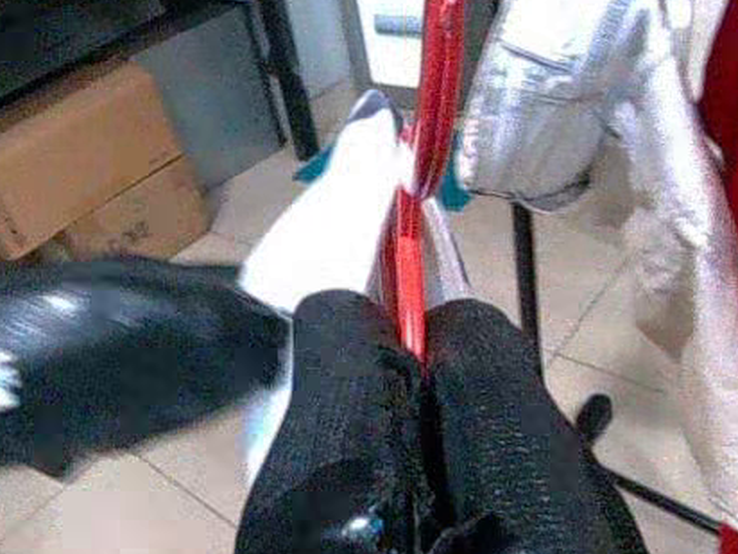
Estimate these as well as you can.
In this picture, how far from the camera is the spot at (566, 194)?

571 mm

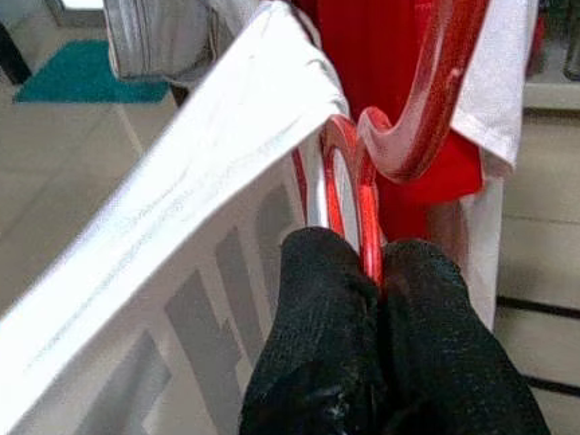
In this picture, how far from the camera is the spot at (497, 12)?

328 mm

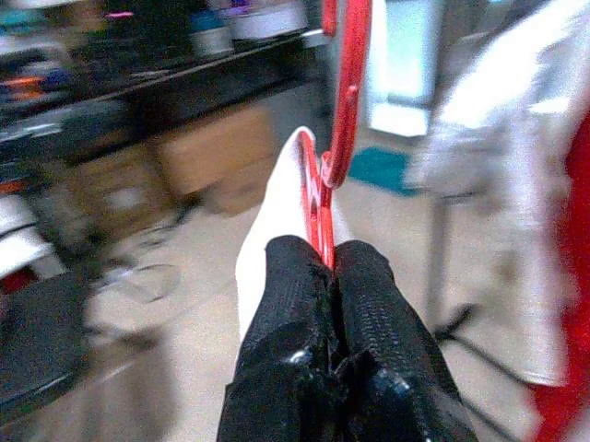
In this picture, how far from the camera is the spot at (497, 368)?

906 mm

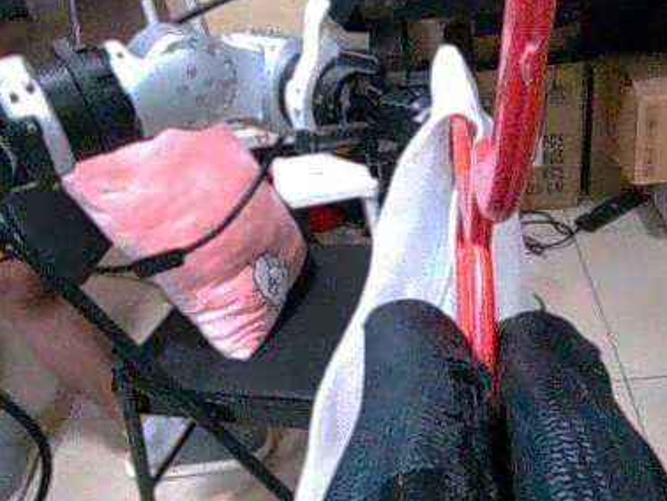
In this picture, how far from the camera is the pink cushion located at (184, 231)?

955 mm

